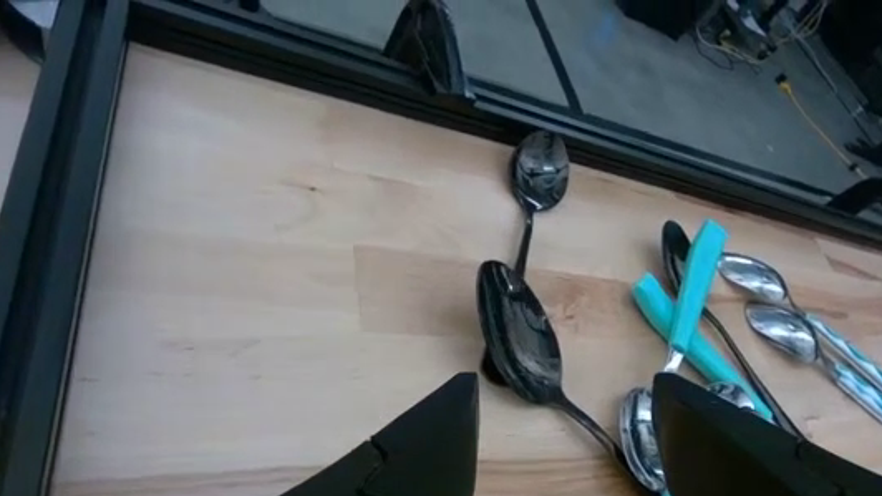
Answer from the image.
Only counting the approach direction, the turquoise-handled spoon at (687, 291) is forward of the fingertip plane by 0.201m.
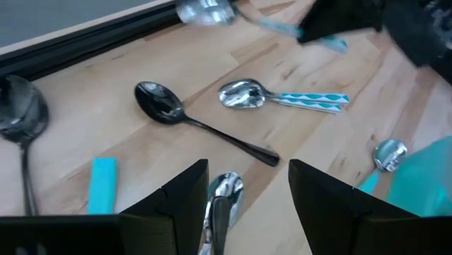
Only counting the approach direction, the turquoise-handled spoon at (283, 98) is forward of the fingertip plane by 0.200m.
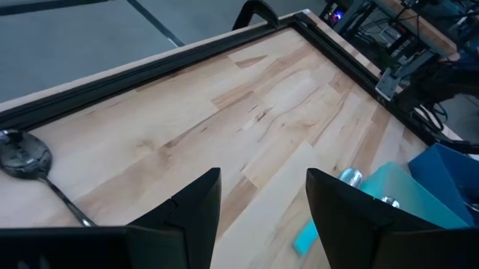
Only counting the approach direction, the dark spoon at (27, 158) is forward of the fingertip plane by 0.107m.
